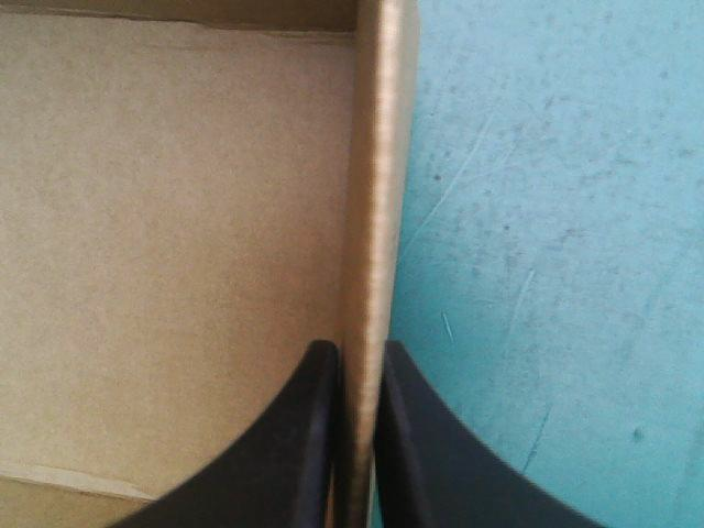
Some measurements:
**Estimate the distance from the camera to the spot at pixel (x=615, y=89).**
Around 19.3cm.

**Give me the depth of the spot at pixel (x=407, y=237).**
It's about 20.1cm away.

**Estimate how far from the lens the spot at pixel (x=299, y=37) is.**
The depth is 18.5cm.

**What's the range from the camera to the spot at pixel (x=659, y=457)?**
I'd say 19.4cm.

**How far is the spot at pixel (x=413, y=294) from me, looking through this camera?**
The camera is 20.1cm from the spot at pixel (x=413, y=294).

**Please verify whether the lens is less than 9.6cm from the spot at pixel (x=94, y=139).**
No

